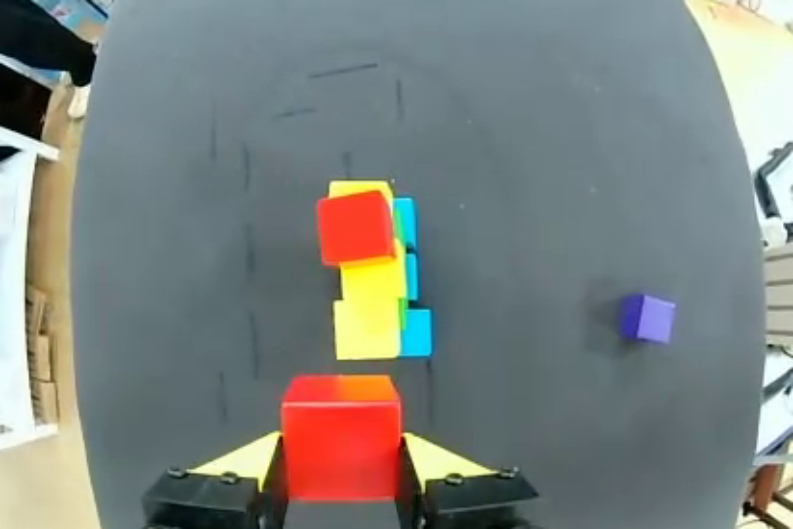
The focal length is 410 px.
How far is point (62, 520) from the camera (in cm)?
122.5
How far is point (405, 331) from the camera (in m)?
0.25
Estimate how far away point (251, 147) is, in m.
0.32
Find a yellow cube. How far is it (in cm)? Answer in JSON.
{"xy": [366, 326], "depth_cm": 20.1}
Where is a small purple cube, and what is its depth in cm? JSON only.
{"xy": [649, 316], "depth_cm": 21.7}
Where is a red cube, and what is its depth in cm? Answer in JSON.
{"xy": [341, 420], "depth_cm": 10.5}
